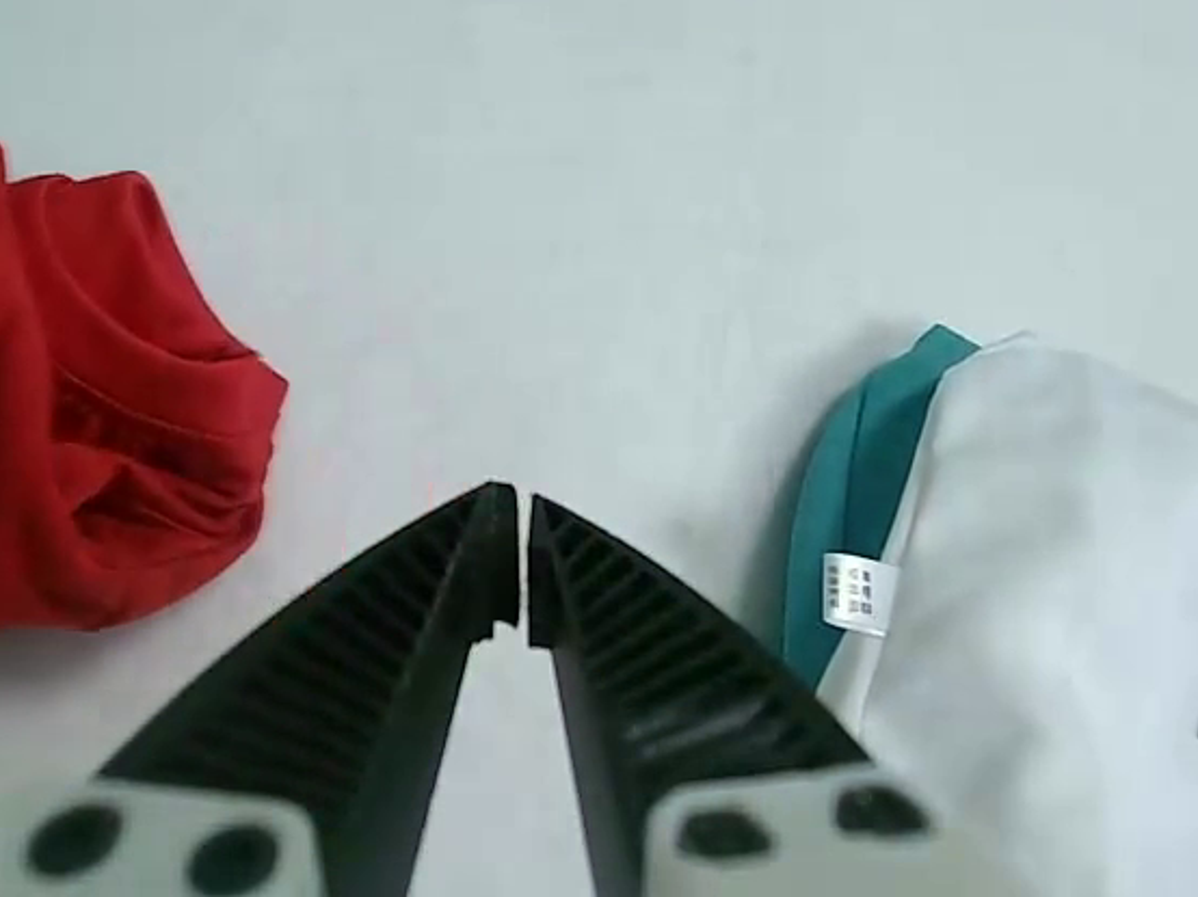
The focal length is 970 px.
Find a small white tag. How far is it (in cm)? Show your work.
Position in the image: (859, 584)
Endpoints: (848, 628), (863, 558)
Apparent span = √((863 - 848)² + (628 - 558)²) = 72 px
True span ≈ 1.4 cm
Distance = focal length · true span / apparent span = 970 · 1.4 / 72 = 18.9 cm
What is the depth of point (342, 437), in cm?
22.5
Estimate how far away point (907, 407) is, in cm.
23.8
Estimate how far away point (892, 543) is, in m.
0.20
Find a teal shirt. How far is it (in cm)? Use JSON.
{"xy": [868, 437], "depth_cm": 23.8}
